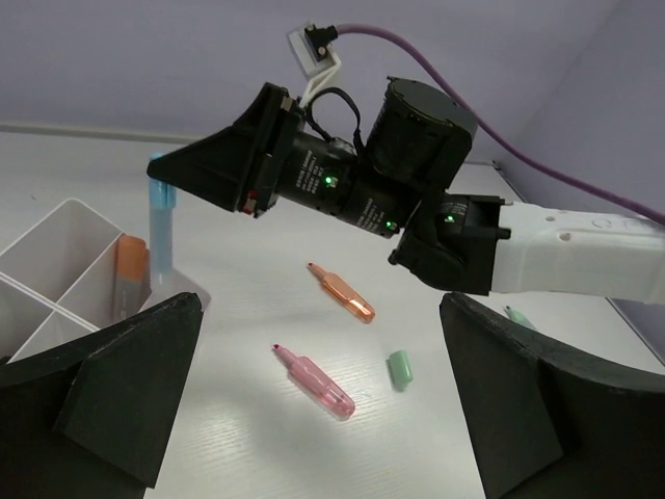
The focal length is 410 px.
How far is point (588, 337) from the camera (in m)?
0.687
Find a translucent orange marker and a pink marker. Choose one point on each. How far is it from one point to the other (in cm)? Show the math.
Translucent orange marker: at (334, 285), depth: about 55.8 cm
Pink marker: at (306, 373), depth: about 45.7 cm
Gap across the image: about 9.7 cm
Depth gap = 55.8 - 45.7 = 10.1 cm
Straight-line distance = sqrt(gap across the image^2 + depth gap^2) = sqrt(9.7^2 + 10.1^2) = 14.0 cm
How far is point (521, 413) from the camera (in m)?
0.088
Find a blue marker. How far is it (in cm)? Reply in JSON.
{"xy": [162, 192], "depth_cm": 32.9}
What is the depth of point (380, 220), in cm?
32.4
